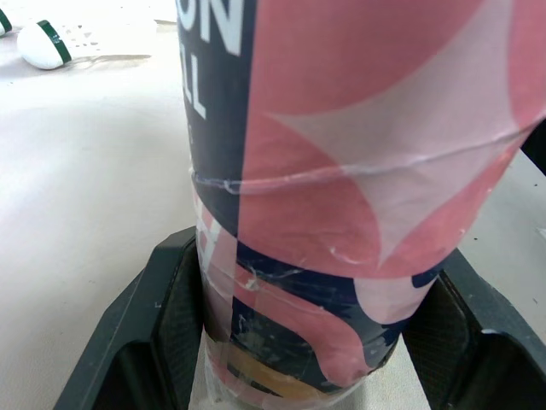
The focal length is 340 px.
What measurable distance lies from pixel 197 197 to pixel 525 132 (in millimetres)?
55

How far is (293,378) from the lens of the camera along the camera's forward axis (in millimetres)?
69

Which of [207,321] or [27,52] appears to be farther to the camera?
[27,52]

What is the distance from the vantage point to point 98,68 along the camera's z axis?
0.728ft

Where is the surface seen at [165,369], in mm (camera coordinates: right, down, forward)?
(-20, 30, 61)

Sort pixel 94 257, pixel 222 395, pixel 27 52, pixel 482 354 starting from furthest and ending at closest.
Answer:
pixel 27 52 → pixel 94 257 → pixel 222 395 → pixel 482 354

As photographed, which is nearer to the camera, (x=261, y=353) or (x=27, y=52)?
(x=261, y=353)

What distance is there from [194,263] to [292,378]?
32 millimetres

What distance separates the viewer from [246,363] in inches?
2.79

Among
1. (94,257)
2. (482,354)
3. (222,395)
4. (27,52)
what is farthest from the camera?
(27,52)

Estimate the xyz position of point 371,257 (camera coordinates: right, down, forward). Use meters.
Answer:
(0.016, 0.008, 0.054)

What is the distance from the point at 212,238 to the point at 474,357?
5.2 cm

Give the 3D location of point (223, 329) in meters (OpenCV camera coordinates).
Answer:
(-0.011, 0.026, 0.071)

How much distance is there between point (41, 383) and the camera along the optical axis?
8.6cm

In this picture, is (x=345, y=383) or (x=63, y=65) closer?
(x=345, y=383)

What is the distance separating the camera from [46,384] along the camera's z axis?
0.280 feet

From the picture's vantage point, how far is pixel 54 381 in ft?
0.282

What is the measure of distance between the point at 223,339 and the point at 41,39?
0.742 feet

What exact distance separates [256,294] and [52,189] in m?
0.119

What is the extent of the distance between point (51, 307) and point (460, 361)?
110mm

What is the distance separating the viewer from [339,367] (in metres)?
0.067

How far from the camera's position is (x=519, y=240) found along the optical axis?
5.11 inches

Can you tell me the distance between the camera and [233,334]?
6.9 centimetres
